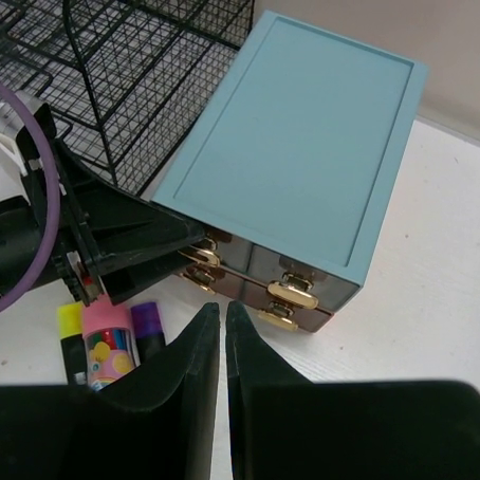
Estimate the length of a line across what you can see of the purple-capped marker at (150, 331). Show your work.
True span ≈ 2.6 cm
Edge pixels: (134, 334), (162, 329)
Span in pixels = sqrt((162 - 134)^2 + (334 - 329)^2) = 28 px
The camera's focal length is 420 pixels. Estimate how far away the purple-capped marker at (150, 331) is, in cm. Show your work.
Depth = focal length * true span / span in pixels = 420 * 2.6 / 28 = 39.0 cm
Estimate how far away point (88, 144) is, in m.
0.492
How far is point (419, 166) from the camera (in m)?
0.506
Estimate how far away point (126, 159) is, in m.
0.484
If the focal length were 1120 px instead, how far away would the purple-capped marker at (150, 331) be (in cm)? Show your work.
Depth = focal length * true span / span in pixels = 1120 * 2.6 / 28 = 104.0 cm
